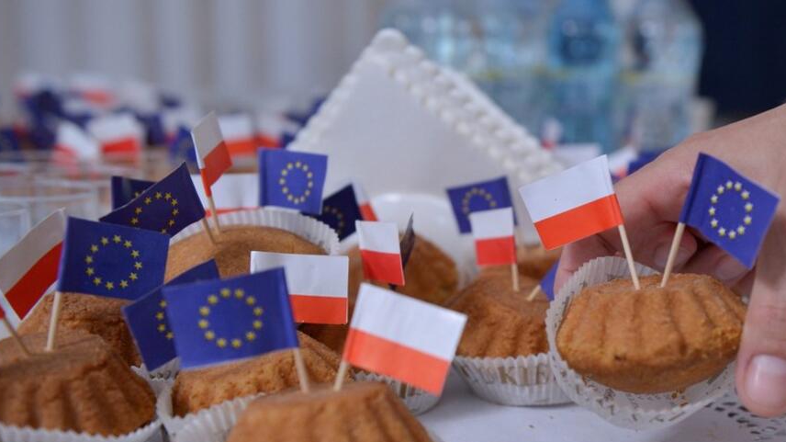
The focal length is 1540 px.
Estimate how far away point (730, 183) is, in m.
0.430
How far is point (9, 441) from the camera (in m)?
0.423
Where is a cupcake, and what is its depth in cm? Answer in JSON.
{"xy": [87, 321], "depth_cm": 48.8}
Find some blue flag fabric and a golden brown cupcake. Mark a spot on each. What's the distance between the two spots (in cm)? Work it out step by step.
Blue flag fabric: pixel (230, 318), depth ≈ 41.7 cm
Golden brown cupcake: pixel (328, 441), depth ≈ 40.6 cm
Gap in the image plane ≈ 4.2 cm
Depth gap = 41.7 − 40.6 = 1.1 cm
Straight-line distance = √(gap in the image plane² + depth gap²) = √(4.2² + 1.1²) = 4.3 cm
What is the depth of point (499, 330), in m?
0.530
